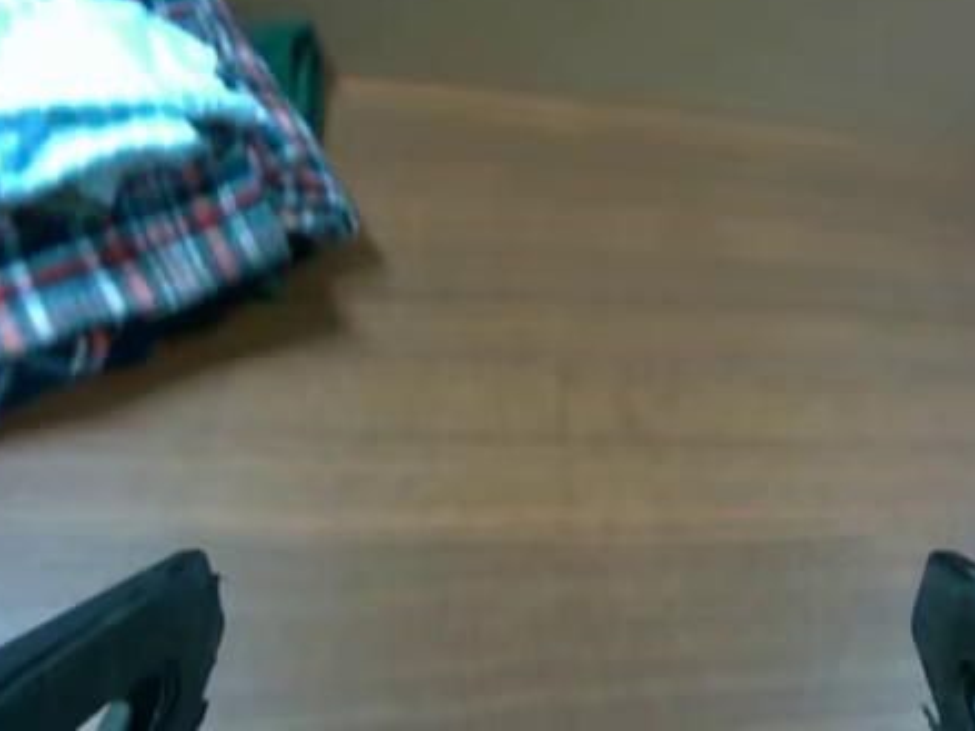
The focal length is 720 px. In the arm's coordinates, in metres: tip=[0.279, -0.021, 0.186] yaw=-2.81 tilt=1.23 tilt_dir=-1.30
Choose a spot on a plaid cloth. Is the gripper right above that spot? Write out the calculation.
Plaid cloth: at (3, 298)
Going straight down, the gripper lands: below the image
Error right in the image ≈ -0.204 m
Error up in the image ≈ 0.162 m
Image right, in the arm's axes = (cos(yaw), sin(yaw)) = (cos(-2.81), sin(-2.81)) = (-0.946, -0.326)
Image up, in the arm's axes = (-sin(yaw), cos(yaw)) = (0.326, -0.946)
Move = error right · image right + error up · image up = -0.204 · (-0.946, -0.326) + 0.162 · (0.326, -0.946) = (0.246, -0.087) m
Target = tip + move = (0.279, -0.021) + (0.246, -0.087) = (0.525, -0.108) m
Distance to move = √(0.246² + (-0.087)²) = 0.261 m
Lined up (within 0.02 m)? 0.261 ≥ 0.02, so no
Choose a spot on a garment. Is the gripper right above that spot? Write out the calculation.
Garment: at (36, 87)
Going straight down, the gripper lands: below the image
Error right in the image ≈ -0.199 m
Error up in the image ≈ 0.218 m
Image right, in the arm's axes = (cos(yaw), sin(yaw)) = (cos(-2.81), sin(-2.81)) = (-0.946, -0.326)
Image up, in the arm's axes = (-sin(yaw), cos(yaw)) = (0.326, -0.946)
Move = error right · image right + error up · image up = -0.199 · (-0.946, -0.326) + 0.218 · (0.326, -0.946) = (0.259, -0.141) m
Target = tip + move = (0.279, -0.021) + (0.259, -0.141) = (0.538, -0.162) m
Distance to move = √(0.259² + (-0.141)²) = 0.295 m
Lined up (within 0.02 m)? 0.295 ≥ 0.02, so no
